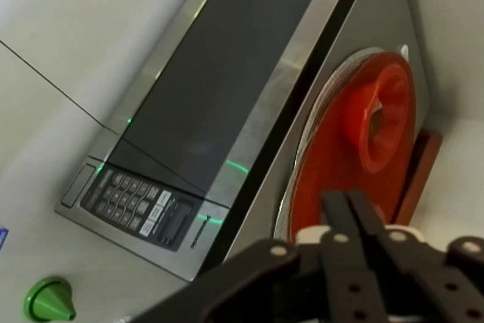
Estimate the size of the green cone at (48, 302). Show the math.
Real span ≈ 6.2 cm
Endpoints: (47, 277), (50, 321)
Span in the image = √((50 - 47)² + (321 - 277)²) = 44 px
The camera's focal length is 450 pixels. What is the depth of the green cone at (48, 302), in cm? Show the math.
Distance from the camera = focal length · real span / span in the image = 450 · 6.2 / 44 = 63.4 cm
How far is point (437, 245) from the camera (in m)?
0.90
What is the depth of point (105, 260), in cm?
74.5
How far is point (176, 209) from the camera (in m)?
0.52
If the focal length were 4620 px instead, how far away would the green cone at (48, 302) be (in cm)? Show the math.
Distance from the camera = focal length · real span / span in the image = 4620 · 6.2 / 44 = 651.0 cm
